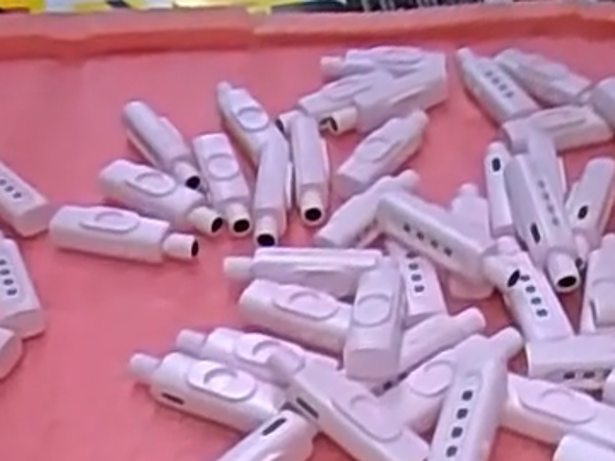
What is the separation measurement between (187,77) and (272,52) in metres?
0.043

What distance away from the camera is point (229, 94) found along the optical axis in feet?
1.586

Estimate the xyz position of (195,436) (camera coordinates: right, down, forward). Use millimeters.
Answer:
(-35, 64, 352)

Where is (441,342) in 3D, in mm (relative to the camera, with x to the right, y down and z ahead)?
(43, 36, 361)

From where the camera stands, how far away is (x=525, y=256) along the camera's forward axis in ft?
1.284

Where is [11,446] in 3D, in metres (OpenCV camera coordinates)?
(-0.093, 0.068, 0.356)

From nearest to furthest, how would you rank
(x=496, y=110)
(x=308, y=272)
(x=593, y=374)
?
(x=593, y=374) < (x=308, y=272) < (x=496, y=110)

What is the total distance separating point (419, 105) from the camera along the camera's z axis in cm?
48.8

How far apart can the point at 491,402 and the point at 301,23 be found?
27.7cm

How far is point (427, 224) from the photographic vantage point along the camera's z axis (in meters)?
0.388

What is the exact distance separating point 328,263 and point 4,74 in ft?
0.734

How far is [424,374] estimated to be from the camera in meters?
0.350

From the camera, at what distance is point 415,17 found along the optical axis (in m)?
0.552

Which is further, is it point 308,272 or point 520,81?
point 520,81

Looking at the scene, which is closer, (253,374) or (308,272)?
(253,374)

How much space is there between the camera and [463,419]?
0.328 metres

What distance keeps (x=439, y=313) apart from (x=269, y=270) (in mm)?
63

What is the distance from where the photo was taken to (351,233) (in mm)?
410

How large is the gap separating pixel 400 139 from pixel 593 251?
97 mm

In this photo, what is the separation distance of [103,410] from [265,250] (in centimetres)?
8.2

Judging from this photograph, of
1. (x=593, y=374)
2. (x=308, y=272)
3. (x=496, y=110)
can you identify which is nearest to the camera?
(x=593, y=374)

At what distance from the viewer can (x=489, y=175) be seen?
430 millimetres
